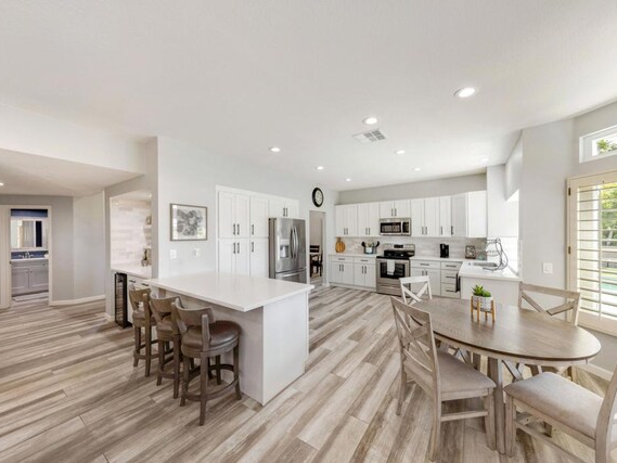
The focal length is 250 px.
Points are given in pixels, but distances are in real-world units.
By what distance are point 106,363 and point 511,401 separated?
3.77 meters

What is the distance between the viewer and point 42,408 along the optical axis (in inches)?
86.2

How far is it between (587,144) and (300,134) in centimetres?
309

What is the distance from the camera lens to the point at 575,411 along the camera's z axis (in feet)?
4.27

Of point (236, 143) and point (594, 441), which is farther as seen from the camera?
point (236, 143)

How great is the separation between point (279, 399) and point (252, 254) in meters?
2.62

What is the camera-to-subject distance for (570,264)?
8.23 feet

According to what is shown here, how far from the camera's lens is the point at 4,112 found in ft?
8.24

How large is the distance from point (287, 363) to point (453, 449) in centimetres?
139

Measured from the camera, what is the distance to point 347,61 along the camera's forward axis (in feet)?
5.79

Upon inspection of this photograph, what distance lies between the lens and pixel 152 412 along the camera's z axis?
81.7 inches

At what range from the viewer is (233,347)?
2176mm

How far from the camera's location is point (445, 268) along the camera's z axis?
512cm

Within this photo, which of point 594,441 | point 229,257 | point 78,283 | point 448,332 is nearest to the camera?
point 594,441

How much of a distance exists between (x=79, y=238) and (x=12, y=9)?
17.8 ft

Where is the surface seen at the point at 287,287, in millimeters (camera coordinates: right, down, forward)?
(-195, 562, 2508)

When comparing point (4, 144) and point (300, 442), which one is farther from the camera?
point (4, 144)

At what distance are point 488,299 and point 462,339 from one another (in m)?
0.58

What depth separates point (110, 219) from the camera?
4265 millimetres

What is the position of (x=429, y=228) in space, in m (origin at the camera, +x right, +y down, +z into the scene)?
(2.76, -0.08, 5.51)

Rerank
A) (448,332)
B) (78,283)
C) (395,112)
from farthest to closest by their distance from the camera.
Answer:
1. (78,283)
2. (395,112)
3. (448,332)

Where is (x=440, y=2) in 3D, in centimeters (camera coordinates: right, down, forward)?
(70, -121, 129)

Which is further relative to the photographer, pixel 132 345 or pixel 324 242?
pixel 324 242
